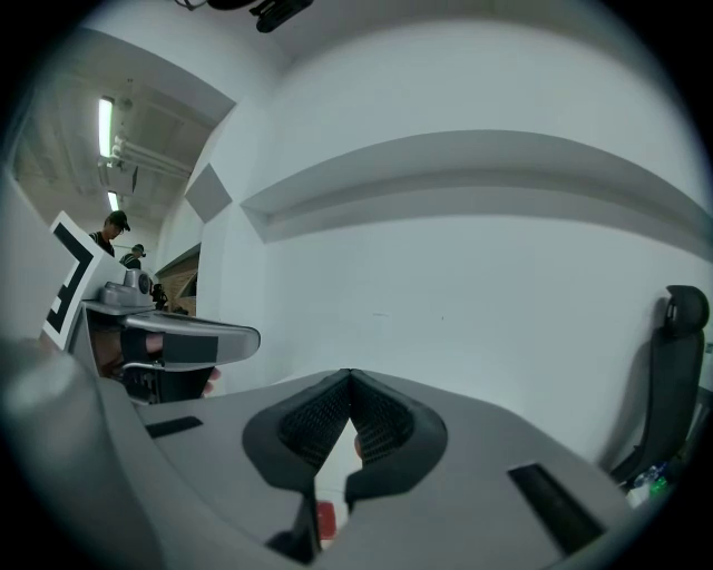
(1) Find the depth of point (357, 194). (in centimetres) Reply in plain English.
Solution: In this image, the depth of point (357, 194) is roughly 55.4 centimetres.
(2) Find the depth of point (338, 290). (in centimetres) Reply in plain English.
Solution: In this image, the depth of point (338, 290) is roughly 55.9 centimetres.
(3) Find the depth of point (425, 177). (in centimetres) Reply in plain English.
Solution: In this image, the depth of point (425, 177) is roughly 45.7 centimetres.
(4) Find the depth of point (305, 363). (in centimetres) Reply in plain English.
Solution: In this image, the depth of point (305, 363) is roughly 59.9 centimetres.
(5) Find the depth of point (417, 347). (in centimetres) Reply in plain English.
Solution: In this image, the depth of point (417, 347) is roughly 44.0 centimetres.
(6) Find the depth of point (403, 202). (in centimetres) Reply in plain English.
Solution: In this image, the depth of point (403, 202) is roughly 48.4 centimetres.
